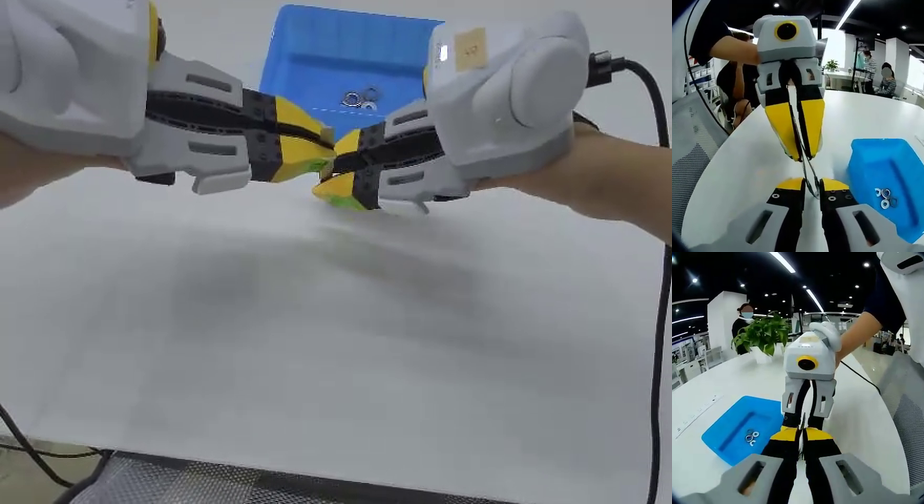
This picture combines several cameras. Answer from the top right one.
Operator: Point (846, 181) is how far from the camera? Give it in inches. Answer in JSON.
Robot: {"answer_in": 6}
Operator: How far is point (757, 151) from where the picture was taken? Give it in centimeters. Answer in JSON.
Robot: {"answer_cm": 21}
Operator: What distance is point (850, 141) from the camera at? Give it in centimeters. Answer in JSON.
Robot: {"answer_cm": 22}
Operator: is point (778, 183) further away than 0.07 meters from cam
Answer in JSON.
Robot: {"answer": true}
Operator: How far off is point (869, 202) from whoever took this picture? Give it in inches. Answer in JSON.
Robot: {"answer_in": 3}
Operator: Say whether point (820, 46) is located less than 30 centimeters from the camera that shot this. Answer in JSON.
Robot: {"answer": false}
